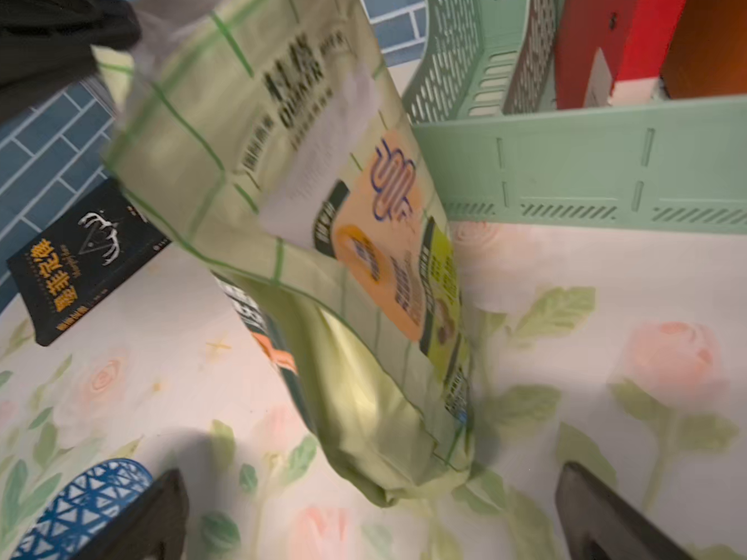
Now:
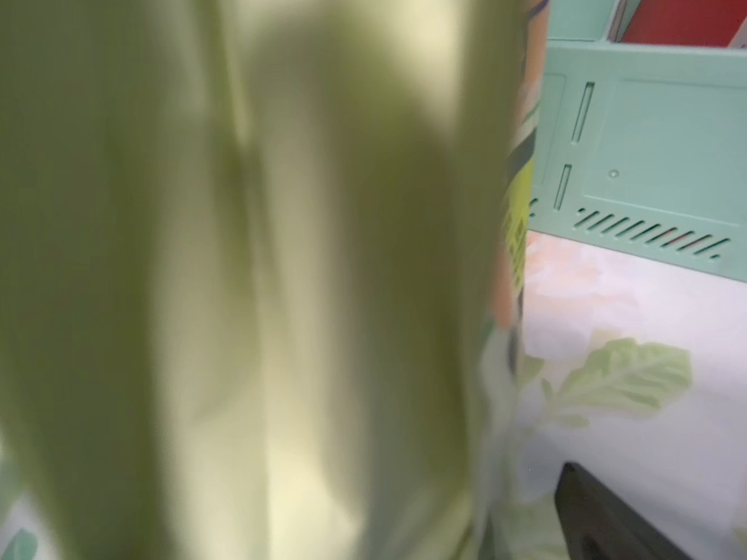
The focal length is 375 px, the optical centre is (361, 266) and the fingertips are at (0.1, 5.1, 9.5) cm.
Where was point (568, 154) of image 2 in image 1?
[501, 176]
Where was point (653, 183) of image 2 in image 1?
[559, 183]
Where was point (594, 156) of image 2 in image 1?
[518, 175]
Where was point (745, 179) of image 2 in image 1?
[608, 173]
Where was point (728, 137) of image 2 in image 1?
[588, 154]
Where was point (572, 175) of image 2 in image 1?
[508, 187]
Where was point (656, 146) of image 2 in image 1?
[551, 164]
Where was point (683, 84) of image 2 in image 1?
[551, 132]
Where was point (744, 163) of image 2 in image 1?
[604, 165]
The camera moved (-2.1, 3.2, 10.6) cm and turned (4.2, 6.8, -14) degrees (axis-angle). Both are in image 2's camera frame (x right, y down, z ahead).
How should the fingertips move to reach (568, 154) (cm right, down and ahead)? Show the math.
Same point in image 1: (501, 176)
Lens distortion: small
With the camera's turn undone = (501, 176) rotated by (-4.2, -6.8, 14) degrees = (465, 237)
Parallax in x = 465 − 568 = -103 px
Pixels from centre = 465 − 361 = 104 px
Depth = (focal length × move right − pixels from centre × move ahead) ÷ parallax = (375 × (-2.1) − 104 × 10.6) ÷ (-103) = (-787.5 − 1102.4) ÷ (-103) = -1889.9 ÷ (-103) = 18.3 cm
Right of the camera ≈ 10.1 cm
Down from the camera ≈ -5.1 cm
From the fingertips = (right, down, depth) − fingertips = (10.1, -5.1, 18.3) − (0.1, 5.1, 9.5) = (10.0, -10.2, 8.8) cm
Between the fingers? no
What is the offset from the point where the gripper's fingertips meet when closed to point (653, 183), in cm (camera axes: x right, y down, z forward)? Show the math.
Same point in image 1: (559, 183)
Lens distortion: small
With the camera's turn undone = (559, 183) rotated by (-4.2, -6.8, 14) degrees = (514, 257)
Parallax in x = 514 − 653 = -139 px
Pixels from centre = 514 − 361 = 153 px
Depth = (focal length × move right − pixels from centre × move ahead) ÷ parallax = (375 × (-2.1) − 153 × 10.6) ÷ (-139) = (-787.5 − 1621.8) ÷ (-139) = -2409.3 ÷ (-139) = 17.3 cm
Right of the camera ≈ 13.5 cm
Down from the camera ≈ -3.6 cm
From the fingertips = (right, down, depth) − fingertips = (13.5, -3.6, 17.3) − (0.1, 5.1, 9.5) = (13.4, -8.7, 7.8) cm
Between the fingers? no
